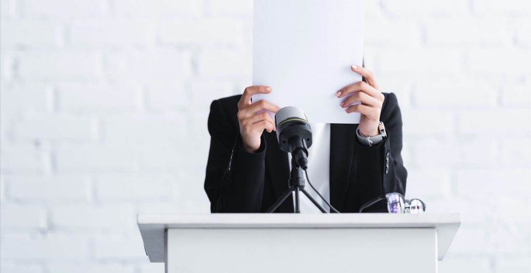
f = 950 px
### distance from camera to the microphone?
Roughly 1.62 m.

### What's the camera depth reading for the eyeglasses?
The eyeglasses sits about 1.63 m away.

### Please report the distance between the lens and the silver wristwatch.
The camera is 2.06 m from the silver wristwatch.

